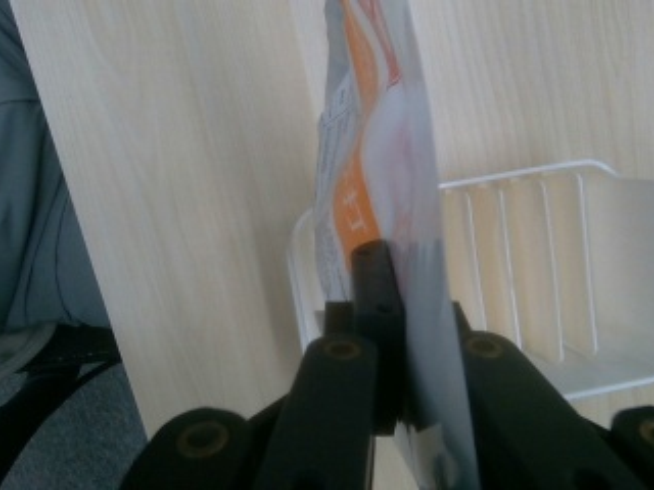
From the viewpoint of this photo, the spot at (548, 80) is 13 inches away.
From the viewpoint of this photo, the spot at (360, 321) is 3 inches away.
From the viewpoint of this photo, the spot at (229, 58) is 13 inches away.
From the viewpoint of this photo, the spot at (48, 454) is 37 inches away.
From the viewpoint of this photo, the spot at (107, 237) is 13 inches away.
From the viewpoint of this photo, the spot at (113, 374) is 36 inches away.
